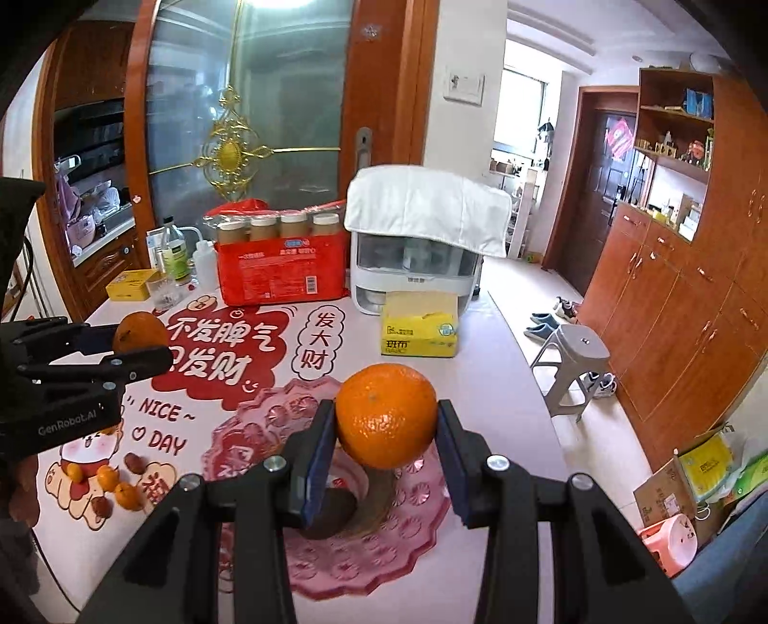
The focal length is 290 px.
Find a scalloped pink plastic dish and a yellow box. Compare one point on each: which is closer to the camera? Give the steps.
Scalloped pink plastic dish: at (337, 566), depth ≈ 21.7 cm
Yellow box: at (420, 323), depth ≈ 50.7 cm
Depths: 21.7 < 50.7
Closer: scalloped pink plastic dish
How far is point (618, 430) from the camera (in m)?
1.190
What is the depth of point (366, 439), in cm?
10.0
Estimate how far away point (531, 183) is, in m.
2.456
